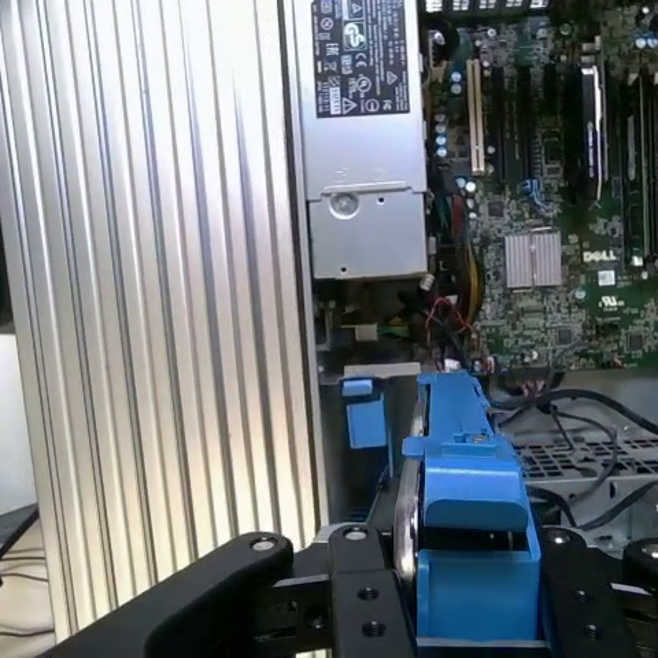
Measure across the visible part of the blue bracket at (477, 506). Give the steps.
Actual span ≈ 2.0 cm
Opposite edges: (423, 511), (528, 503)
Span in the image = √((528 − 423)² + (511 − 503)²) = 105 px
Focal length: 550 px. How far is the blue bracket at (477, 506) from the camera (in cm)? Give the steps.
Distance from the camera = focal length × actual span ÷ span in the image = 550 × 2.0 ÷ 105 = 10.5 cm
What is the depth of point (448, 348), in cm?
40.1
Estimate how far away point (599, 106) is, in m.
0.36
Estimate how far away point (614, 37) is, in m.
0.43
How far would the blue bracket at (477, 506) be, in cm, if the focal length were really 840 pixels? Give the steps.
Distance from the camera = focal length × actual span ÷ span in the image = 840 × 2.0 ÷ 105 = 16.0 cm
